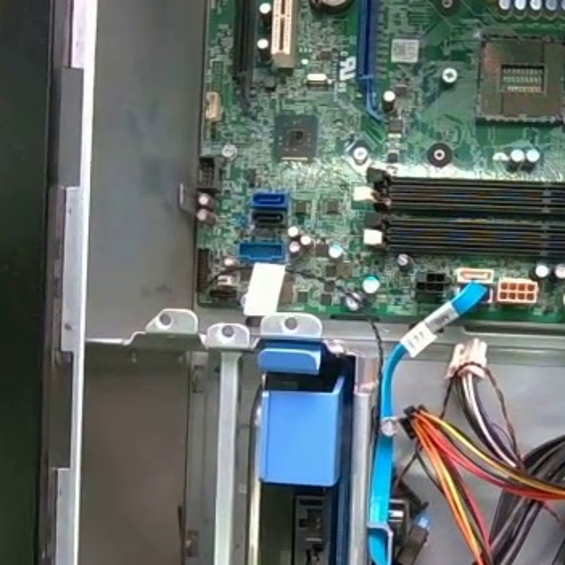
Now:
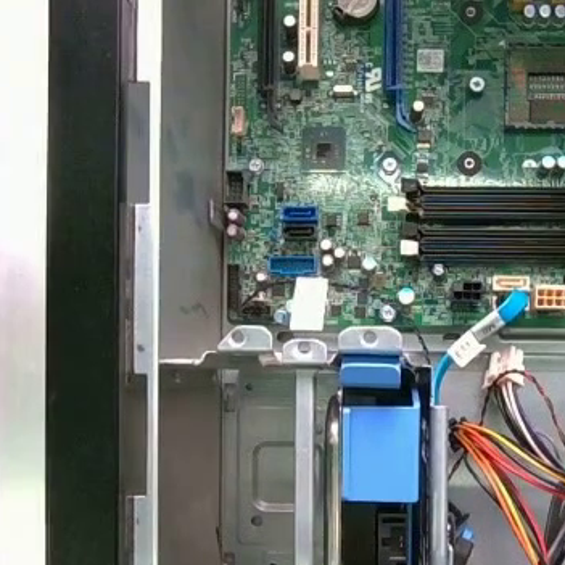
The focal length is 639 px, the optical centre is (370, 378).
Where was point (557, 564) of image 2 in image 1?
[500, 556]
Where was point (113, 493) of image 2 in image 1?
[35, 464]
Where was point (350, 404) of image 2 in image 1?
[271, 389]
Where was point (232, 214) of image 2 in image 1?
[203, 199]
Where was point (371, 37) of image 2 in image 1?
[346, 26]
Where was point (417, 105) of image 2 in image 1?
[388, 95]
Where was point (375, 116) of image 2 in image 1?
[348, 105]
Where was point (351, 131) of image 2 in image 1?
[324, 119]
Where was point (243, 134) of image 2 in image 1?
[218, 120]
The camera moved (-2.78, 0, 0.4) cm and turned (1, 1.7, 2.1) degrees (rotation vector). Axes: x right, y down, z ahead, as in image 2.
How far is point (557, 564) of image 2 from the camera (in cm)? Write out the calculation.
Match in image 1: (500, 556)
Lens distortion: small
With the camera's turn undone = (500, 556) rotated by (-1, -1.7, -2.1) degrees = (488, 562)
Disparity in x = 488 − 557 = -69 px
Pixels from centre = 488 − 370 = 118 px
Depth = (focal length × move right − pixels from centre × move ahead) / disparity = (639 × (-2.78) − 118 × 0.4) / (-69) = (-1776.42 − 47.2) / (-69) = -1823.62 / (-69) = 26.4 cm
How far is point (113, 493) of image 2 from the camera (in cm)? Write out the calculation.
Match in image 1: (35, 464)
Lens distortion: small
With the camera's turn undone = (35, 464) rotated by (-1, -1.7, -2.1) degrees = (13, 490)
Disparity in x = 13 − 113 = -100 px
Pixels from centre = 13 − 370 = -357 px
Depth = (focal length × move right − pixels from centre × move ahead) / disparity = (639 × (-2.78) − (-357) × 0.4) / (-100) = (-1776.42 − (-142.8)) / (-100) = -1633.62 / (-100) = 16.3 cm
